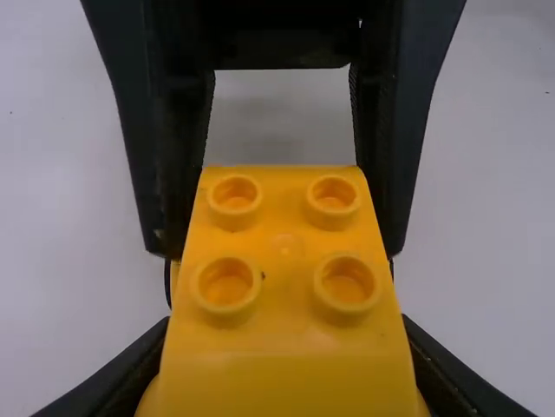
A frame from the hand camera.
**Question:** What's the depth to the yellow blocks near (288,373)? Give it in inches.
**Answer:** about 1.7 inches

